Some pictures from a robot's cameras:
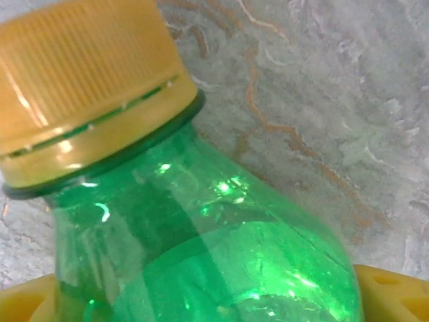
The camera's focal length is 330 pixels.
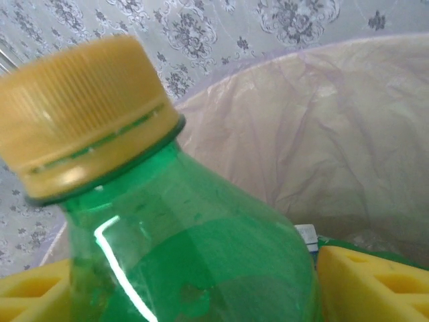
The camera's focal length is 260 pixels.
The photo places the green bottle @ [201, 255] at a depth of 2.5 inches.
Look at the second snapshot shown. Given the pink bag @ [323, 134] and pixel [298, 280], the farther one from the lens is the pink bag @ [323, 134].
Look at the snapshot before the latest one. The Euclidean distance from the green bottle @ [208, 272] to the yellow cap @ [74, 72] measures 1.9 inches.
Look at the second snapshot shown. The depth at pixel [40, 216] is 23.1 inches.
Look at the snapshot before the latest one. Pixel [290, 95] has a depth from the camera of 3.6 inches.
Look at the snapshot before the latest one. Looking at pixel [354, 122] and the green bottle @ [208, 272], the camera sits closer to the green bottle @ [208, 272].
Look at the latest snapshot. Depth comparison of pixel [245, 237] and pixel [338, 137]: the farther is pixel [338, 137].
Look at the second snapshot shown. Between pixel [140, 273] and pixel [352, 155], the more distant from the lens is pixel [352, 155].
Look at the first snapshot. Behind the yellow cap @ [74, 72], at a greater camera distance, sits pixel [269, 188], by 1.2 inches.
